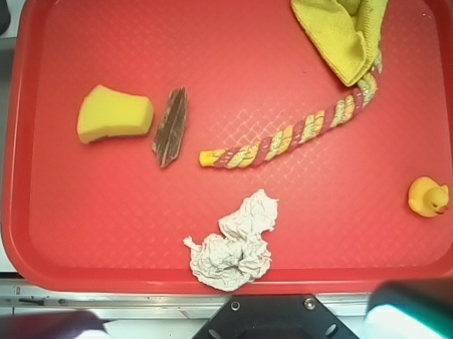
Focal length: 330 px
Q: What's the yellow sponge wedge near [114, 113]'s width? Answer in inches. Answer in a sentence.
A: The width of the yellow sponge wedge near [114, 113] is 1.5 inches.
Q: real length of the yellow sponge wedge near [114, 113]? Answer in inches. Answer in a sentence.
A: The real-world length of the yellow sponge wedge near [114, 113] comes to approximately 2.4 inches.
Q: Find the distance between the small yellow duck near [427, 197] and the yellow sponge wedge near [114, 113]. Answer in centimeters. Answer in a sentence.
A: The yellow sponge wedge near [114, 113] lies at a distance from the small yellow duck near [427, 197] of about 27.4 centimeters.
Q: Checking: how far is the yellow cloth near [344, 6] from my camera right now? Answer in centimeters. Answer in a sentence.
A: The yellow cloth near [344, 6] appears at a camera distance of 29.9 centimeters.
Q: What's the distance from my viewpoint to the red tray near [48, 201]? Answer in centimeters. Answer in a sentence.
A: The red tray near [48, 201] is at a depth of 28.8 centimeters.
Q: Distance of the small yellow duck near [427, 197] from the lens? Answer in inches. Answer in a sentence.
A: The small yellow duck near [427, 197] sits 10.9 inches from the camera.
